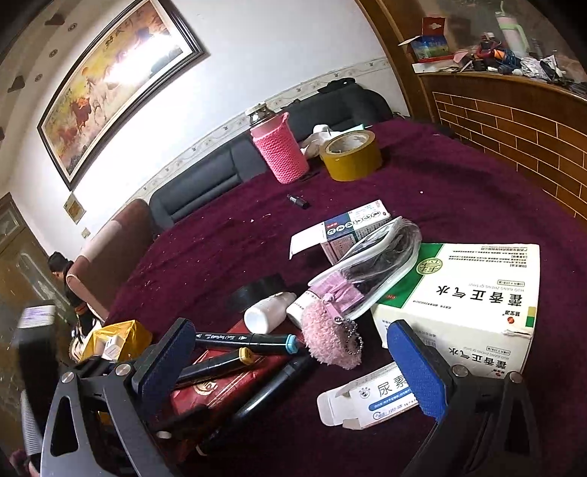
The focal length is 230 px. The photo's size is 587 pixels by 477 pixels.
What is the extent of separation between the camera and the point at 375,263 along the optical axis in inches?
5.30

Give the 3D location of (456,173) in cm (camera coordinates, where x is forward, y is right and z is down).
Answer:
(25.6, 22.6, -9.4)

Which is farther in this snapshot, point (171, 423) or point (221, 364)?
point (221, 364)

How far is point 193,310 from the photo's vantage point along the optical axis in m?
0.303

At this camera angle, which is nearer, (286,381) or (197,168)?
(286,381)

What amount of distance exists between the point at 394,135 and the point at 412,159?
0.464ft

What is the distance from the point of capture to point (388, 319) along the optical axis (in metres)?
0.123

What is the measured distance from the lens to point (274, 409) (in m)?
0.147

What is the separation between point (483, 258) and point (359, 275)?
8.1 centimetres

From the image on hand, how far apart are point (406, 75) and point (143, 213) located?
2239 millimetres

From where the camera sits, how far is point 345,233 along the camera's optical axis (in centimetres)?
22.5

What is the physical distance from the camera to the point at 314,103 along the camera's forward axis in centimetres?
132.1

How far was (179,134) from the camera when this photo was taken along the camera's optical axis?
1501 mm

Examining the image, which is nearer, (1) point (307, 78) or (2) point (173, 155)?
(1) point (307, 78)

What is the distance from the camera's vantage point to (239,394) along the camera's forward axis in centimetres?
15.3

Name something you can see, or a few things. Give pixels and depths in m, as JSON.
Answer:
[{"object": "markers", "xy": [245, 342], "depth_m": 0.170}, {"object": "pink fluffy keychain", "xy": [328, 332], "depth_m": 0.145}, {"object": "red packet", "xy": [215, 385], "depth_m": 0.160}, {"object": "pink-sleeved flask", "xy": [279, 148], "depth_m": 0.452}, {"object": "small white box", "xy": [370, 400], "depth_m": 0.113}]

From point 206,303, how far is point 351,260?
0.792 ft

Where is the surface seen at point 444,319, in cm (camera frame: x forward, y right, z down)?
(9.0, 7.4, 3.8)
